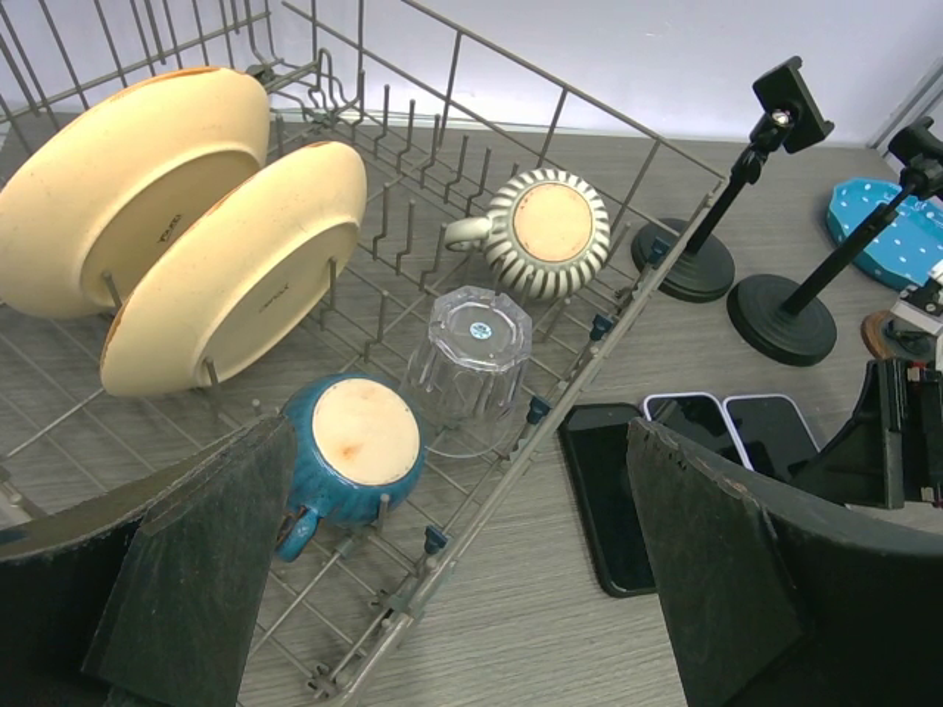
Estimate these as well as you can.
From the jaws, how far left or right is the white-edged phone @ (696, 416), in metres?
Right by 0.195 metres
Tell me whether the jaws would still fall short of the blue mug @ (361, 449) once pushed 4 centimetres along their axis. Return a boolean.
True
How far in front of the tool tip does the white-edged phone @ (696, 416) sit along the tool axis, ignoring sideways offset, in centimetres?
About 19.2 centimetres
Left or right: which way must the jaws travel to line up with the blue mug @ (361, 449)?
Left
